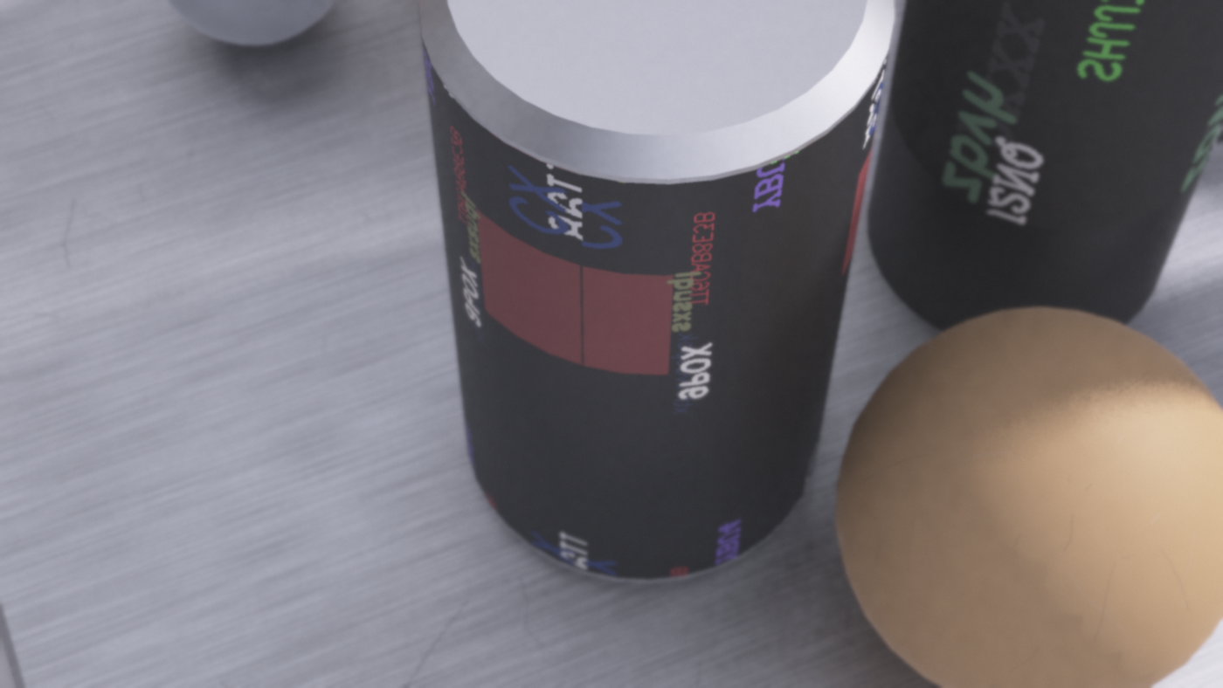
How much further from the lens than the ball @ (1037, 505) is the surface at (530, 498)? Answer: 1.8 in
ok so the surface at (1143, 147) and the surface at (673, 226), which one is further away from the camera in this shot Answer: the surface at (1143, 147)
distance from camera to the can @ (649, 259)? Answer: 10.5 in
